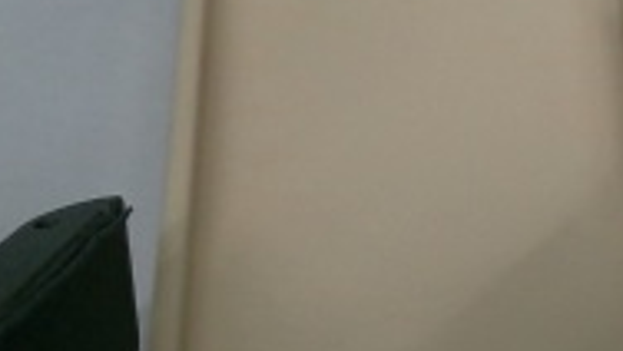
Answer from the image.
The distance from the camera to the spot at (147, 230) is 10.5 centimeters.
Comparing how far the spot at (591, 322) and the spot at (167, 74) are from the camera, the farther is the spot at (167, 74).
The spot at (608, 81) appears at a camera distance of 11.4 centimeters.
The picture puts the spot at (150, 190) at a depth of 10.7 centimeters.
